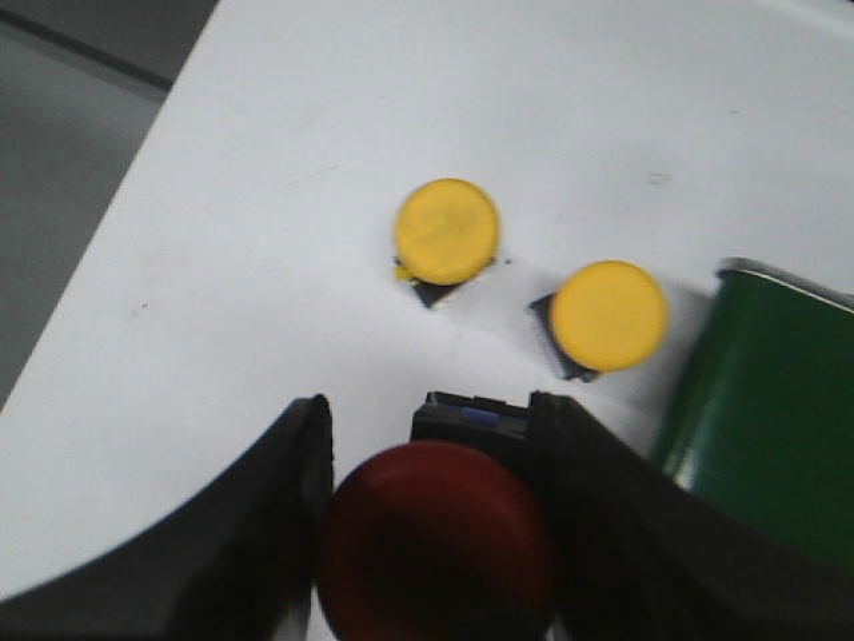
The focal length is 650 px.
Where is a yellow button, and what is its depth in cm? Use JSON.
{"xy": [446, 230], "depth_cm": 23.1}
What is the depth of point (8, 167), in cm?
109.5
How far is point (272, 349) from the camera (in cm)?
30.0
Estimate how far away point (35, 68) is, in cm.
111.7
